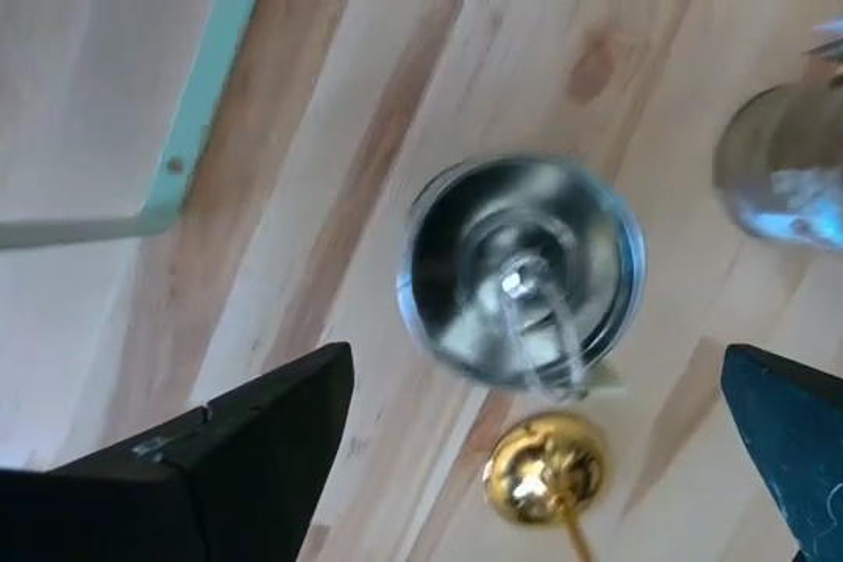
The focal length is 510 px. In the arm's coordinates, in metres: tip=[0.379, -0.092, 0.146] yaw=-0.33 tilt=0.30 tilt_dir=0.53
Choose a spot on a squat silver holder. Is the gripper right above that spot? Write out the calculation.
Squat silver holder: at (519, 289)
Spot straight below the gripper: (491, 326)
Gap right in the picture ≈ 0.009 m
Gap up in the picture ≈ 0.011 m
Picture right, in the arm's axes = (cos(yaw), sin(yaw)) = (cos(-0.33), sin(-0.33)) = (0.946, -0.324)
Picture up, in the arm's axes = (-sin(yaw), cos(yaw)) = (0.324, 0.946)
Move = gap right * picture right + gap up * picture up = 0.009 * (0.946, -0.324) + 0.011 * (0.324, 0.946) = (0.012, 0.007) m
New position = tip + move = (0.379, -0.092) + (0.012, 0.007) = (0.391, -0.085) m
Length of the move = sqrt(0.012^2 + 0.007^2) = 0.014 m
Lined up (within 0.02 m)? 0.014 < 0.02, so yes
